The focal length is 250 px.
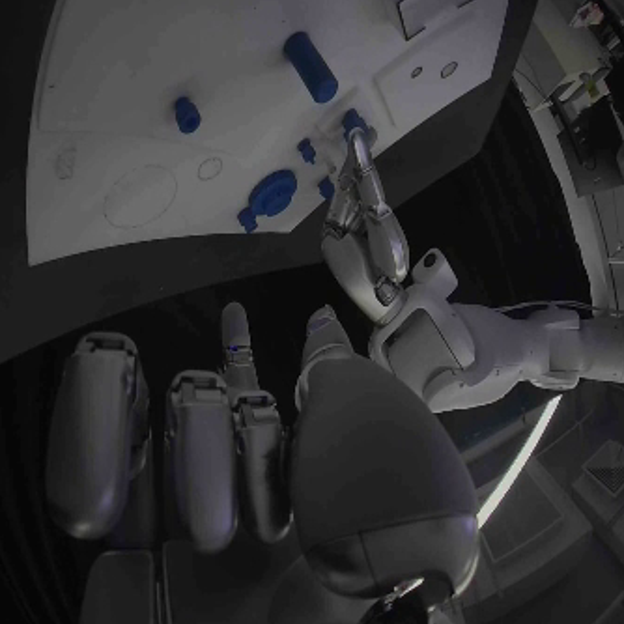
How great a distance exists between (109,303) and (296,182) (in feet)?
0.88

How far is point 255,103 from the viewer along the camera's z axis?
0.499ft

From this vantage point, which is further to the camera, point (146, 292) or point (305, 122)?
point (146, 292)

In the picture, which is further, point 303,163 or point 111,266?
point 303,163

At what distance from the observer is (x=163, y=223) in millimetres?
215

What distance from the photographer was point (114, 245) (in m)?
0.19

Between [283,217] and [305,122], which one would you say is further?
[283,217]

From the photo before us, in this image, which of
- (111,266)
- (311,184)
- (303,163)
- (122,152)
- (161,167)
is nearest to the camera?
(122,152)

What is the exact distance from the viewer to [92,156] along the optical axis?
10.9 cm

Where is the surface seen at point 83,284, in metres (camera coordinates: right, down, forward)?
(-0.237, -0.034, 0.194)

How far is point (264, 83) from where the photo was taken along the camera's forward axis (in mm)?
140

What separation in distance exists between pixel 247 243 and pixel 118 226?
23.2 centimetres

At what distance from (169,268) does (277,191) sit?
0.16m

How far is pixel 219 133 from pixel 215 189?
7.7cm

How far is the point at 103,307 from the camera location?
25.5 cm

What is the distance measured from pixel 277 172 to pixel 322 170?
80mm

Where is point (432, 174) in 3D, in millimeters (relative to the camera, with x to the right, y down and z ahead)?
(315, -295, 595)

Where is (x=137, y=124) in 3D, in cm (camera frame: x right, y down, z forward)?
(-9.3, -8.8, 10.6)

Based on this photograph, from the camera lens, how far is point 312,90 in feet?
0.41

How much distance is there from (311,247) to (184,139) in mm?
509

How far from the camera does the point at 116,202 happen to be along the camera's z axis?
0.15 meters

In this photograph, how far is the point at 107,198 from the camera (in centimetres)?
14.3

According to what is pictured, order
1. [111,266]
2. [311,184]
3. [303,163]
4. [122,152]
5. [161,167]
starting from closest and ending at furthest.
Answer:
[122,152], [161,167], [111,266], [303,163], [311,184]
